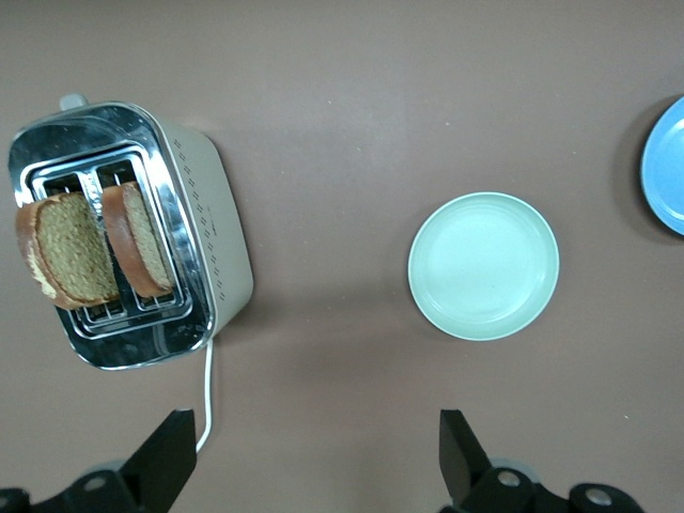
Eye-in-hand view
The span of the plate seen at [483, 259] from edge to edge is 20.0 cm.
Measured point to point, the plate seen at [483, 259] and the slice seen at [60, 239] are 48.4 cm apart.
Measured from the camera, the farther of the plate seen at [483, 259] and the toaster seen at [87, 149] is the plate.
